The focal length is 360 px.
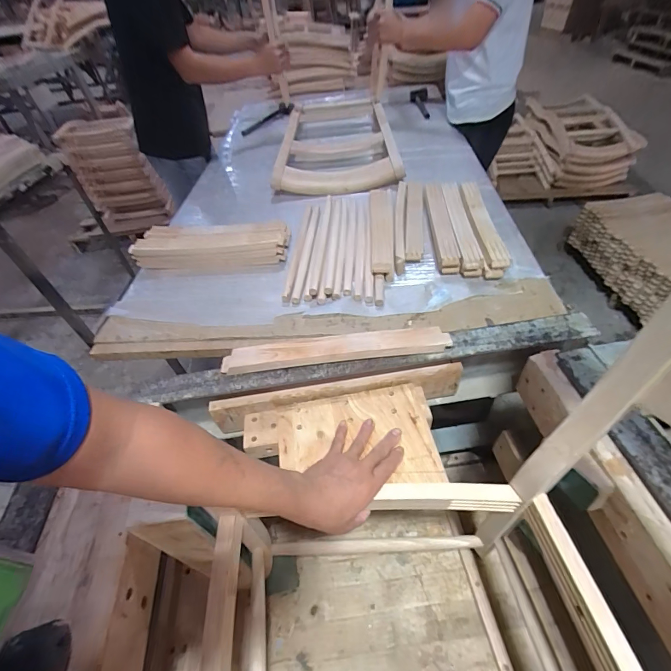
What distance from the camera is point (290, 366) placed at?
62.4 cm

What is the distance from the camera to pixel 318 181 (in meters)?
1.141

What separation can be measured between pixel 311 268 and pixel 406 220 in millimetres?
336

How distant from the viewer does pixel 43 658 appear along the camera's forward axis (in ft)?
1.152

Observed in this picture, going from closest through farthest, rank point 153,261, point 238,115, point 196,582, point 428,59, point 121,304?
point 196,582 < point 121,304 < point 153,261 < point 428,59 < point 238,115

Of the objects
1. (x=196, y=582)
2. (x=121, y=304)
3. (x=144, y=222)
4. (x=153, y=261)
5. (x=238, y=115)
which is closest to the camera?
(x=196, y=582)

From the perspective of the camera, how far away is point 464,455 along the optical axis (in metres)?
0.945

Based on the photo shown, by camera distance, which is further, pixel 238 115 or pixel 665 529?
pixel 238 115

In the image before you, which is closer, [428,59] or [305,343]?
[305,343]

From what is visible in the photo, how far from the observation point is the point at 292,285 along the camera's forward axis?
849mm

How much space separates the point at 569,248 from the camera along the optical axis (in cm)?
194.6

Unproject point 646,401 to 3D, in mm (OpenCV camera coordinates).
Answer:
(277, 59, 321)

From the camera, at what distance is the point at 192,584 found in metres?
0.748

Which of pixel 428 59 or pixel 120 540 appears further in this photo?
pixel 428 59

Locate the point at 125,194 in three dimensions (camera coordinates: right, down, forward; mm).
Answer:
(-1394, -928, 2449)

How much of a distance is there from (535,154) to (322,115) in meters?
1.529

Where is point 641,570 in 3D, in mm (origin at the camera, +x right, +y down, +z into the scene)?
(377, 290, 435)

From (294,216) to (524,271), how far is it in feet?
2.114

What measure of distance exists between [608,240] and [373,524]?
5.579 feet

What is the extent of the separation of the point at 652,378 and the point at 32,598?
690 mm

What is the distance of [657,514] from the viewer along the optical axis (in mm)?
429

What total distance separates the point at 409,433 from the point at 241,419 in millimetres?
297

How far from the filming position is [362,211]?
43.04 inches
